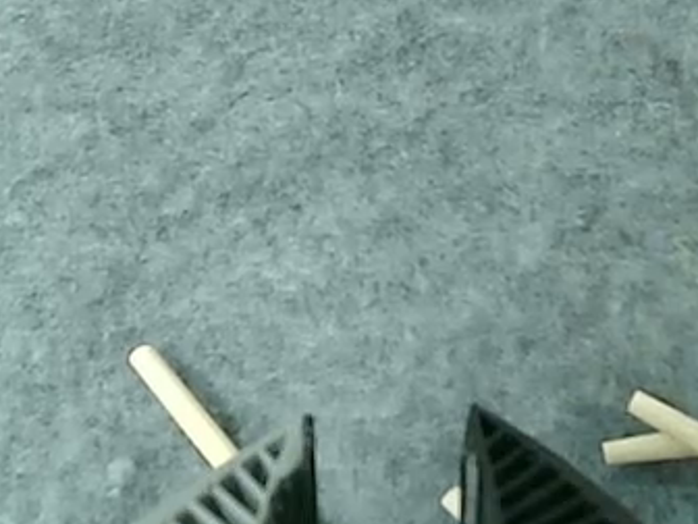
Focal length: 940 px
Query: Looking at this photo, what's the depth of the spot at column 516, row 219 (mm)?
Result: 173mm
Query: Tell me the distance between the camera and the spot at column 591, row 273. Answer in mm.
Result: 165mm
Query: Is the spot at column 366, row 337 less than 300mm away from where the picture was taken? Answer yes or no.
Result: Yes
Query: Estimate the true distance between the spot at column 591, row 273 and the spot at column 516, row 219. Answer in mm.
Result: 17mm
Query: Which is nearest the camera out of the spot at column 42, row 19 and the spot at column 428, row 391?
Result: The spot at column 428, row 391
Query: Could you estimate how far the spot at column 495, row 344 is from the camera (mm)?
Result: 163mm
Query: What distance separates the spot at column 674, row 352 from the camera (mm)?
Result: 157mm
